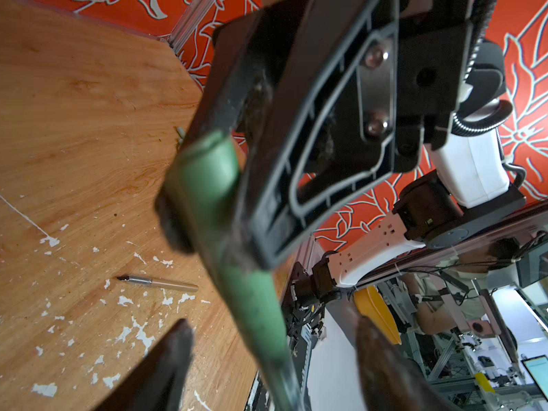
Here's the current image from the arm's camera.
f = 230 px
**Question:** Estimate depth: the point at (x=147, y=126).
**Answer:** The depth is 46.7 cm.

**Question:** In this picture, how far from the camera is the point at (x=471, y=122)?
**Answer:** It's about 19.7 cm away.

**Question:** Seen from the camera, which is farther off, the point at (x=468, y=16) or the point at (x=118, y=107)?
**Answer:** The farther one is the point at (x=118, y=107).

